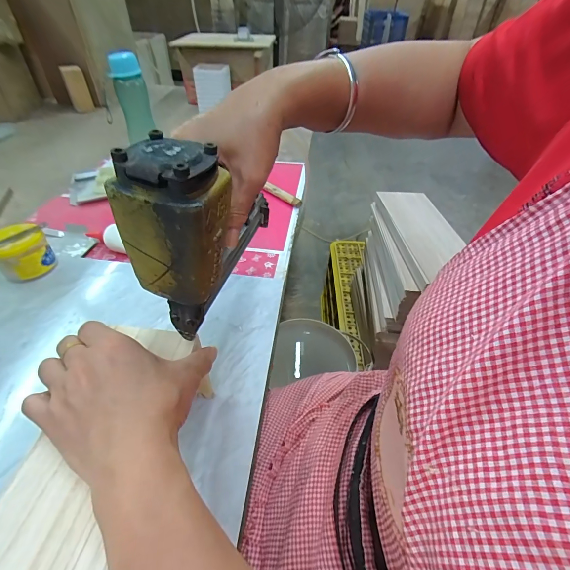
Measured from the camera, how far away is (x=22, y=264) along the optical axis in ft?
1.597

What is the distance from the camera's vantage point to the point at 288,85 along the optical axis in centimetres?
23.9

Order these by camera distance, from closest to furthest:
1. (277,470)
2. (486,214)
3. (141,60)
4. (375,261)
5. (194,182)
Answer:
(194,182) → (277,470) → (375,261) → (141,60) → (486,214)

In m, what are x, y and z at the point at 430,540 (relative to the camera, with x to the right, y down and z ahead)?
(0.067, 0.117, 0.145)

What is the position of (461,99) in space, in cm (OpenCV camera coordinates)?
(16.6, -17.4, 29.7)

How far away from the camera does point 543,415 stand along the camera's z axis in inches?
5.15

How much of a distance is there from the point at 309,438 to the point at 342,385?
0.102 meters

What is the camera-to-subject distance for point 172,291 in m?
0.224

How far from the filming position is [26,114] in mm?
1158

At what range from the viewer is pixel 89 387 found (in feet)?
0.711

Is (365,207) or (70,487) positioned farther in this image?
(365,207)

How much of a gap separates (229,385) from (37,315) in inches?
11.96

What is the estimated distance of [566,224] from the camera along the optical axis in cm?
15.5

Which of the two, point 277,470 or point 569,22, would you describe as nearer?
point 569,22

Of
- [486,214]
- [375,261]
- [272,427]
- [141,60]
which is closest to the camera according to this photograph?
[272,427]

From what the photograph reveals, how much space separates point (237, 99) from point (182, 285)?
5.72 inches

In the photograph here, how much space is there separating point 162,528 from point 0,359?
0.398 meters

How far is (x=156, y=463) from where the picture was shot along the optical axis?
0.173 meters

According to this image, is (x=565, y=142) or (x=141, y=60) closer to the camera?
(x=565, y=142)

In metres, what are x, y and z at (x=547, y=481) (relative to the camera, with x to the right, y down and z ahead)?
(0.095, 0.071, 0.114)

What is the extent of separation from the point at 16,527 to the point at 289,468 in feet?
0.805

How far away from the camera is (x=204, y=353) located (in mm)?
293

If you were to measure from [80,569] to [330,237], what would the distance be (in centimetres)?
176.2
